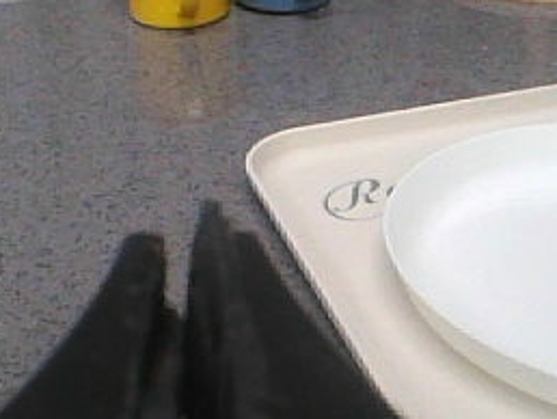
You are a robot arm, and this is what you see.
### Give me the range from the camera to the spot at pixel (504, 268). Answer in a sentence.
The depth at the spot at pixel (504, 268) is 0.429 m.

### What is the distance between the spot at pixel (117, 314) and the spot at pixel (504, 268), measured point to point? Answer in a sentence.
The vector from the spot at pixel (117, 314) to the spot at pixel (504, 268) has a length of 0.345 m.

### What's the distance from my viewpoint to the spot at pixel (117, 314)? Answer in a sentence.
From the lens, the spot at pixel (117, 314) is about 0.101 m away.

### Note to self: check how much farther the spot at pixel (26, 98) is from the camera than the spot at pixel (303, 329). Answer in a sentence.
The additional distance from the camera to the spot at pixel (26, 98), beyond the spot at pixel (303, 329), is 0.495 m.

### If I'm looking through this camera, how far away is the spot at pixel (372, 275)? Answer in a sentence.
From the lens, the spot at pixel (372, 275) is about 0.430 m away.

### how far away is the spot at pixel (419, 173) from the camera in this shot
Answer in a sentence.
The estimated depth of the spot at pixel (419, 173) from the camera is 0.462 m.

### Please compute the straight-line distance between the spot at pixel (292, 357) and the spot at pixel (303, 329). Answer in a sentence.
Measured in 3D, the distance from the spot at pixel (292, 357) to the spot at pixel (303, 329) is 0.006 m.

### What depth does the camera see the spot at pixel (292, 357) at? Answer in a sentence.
The z-distance from the camera to the spot at pixel (292, 357) is 0.092 m.

